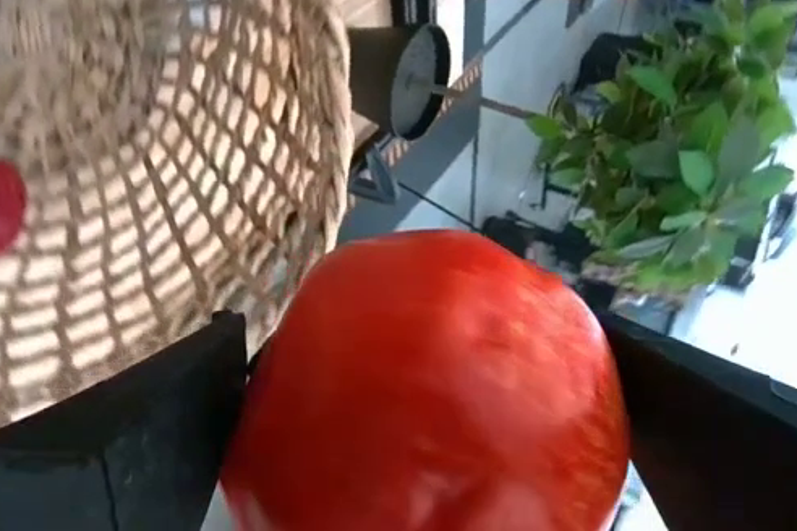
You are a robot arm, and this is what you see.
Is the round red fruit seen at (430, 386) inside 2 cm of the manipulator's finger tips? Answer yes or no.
No

